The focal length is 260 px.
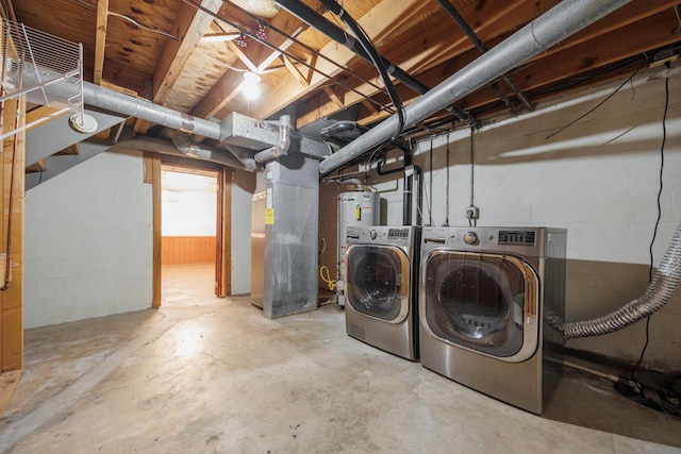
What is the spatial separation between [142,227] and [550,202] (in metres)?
4.46

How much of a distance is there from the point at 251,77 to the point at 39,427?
2.39 metres

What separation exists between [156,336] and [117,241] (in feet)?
4.82

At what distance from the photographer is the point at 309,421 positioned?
1.38 meters

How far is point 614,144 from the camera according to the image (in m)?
1.94

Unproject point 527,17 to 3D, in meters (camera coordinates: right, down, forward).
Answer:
(1.00, -1.12, 1.38)

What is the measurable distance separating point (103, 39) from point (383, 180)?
2.88m

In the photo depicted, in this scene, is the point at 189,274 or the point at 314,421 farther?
the point at 189,274

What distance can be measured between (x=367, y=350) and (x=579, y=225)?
1994mm

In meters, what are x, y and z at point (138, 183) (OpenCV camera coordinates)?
(-2.55, -0.55, 3.27)

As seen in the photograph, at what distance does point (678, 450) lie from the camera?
4.00 ft

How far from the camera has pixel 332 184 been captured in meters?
4.35

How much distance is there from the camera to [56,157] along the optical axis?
2.73 meters

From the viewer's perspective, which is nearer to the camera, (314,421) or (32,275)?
(314,421)

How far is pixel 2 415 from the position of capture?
4.53 feet

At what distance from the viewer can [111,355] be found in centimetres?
207

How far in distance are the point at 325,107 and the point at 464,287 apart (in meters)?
2.08

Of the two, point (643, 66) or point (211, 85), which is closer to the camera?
point (643, 66)

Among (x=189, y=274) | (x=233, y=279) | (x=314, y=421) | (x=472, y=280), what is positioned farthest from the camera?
(x=189, y=274)

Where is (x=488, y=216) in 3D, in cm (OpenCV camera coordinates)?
(147, -11, 256)

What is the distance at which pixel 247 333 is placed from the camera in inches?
99.7

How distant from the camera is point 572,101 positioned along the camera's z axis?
2.12 metres

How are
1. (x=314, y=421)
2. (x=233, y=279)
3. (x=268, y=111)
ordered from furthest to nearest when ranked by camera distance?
(x=233, y=279) → (x=268, y=111) → (x=314, y=421)
